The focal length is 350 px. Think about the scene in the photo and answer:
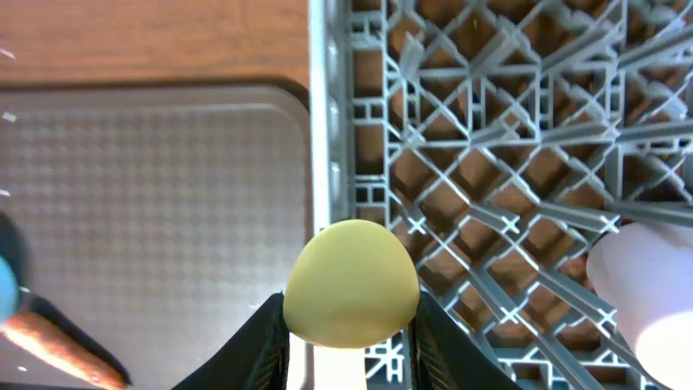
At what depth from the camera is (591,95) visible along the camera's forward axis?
0.844 ft

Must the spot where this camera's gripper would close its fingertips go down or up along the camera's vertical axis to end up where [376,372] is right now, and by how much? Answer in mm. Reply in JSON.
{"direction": "down", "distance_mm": 119}

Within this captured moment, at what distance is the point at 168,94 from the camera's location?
12.30 inches

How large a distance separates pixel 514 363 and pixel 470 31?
0.905 ft

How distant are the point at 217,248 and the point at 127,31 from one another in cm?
21.5

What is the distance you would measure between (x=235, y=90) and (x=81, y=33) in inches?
6.40

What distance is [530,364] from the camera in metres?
0.29

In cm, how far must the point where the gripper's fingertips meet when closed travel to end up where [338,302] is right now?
1.1

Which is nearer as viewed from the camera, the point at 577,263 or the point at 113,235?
the point at 577,263

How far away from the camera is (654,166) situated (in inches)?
10.12

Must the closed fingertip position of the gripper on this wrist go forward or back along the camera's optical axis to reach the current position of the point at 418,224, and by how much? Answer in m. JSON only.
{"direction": "forward", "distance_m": 0.184}

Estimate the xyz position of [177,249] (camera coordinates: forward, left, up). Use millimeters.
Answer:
(324, 154, -52)

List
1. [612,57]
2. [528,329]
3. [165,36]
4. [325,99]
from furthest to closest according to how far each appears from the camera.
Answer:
[165,36]
[528,329]
[612,57]
[325,99]

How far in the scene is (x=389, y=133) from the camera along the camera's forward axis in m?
0.28

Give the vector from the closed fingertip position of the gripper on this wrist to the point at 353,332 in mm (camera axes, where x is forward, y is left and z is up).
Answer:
(-8, -3, 1)

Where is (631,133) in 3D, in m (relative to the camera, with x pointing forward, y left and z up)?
(0.257, -0.214, 0.044)

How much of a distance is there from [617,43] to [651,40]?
2.4cm

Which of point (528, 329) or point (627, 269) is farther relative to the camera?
point (528, 329)

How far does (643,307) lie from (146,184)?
0.38 m

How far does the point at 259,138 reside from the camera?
30.8 centimetres

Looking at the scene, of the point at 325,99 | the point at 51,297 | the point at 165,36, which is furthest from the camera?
the point at 51,297

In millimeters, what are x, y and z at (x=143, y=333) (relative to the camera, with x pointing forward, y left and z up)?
(333, 191, -134)

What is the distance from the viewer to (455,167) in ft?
0.94

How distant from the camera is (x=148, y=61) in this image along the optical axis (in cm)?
31.8

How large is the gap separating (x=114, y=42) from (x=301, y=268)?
13.50 inches

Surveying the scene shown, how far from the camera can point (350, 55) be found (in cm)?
27.1

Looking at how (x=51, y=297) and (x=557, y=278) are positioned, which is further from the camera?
(x=51, y=297)
